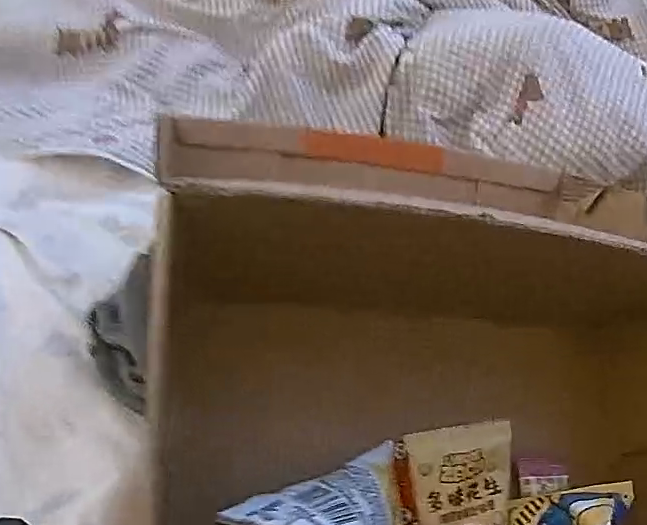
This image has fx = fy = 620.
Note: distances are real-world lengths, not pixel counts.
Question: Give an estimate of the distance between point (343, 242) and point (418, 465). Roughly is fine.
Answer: 11 cm.

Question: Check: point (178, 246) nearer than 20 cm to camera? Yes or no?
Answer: No.

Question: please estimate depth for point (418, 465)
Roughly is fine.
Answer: 28 cm.

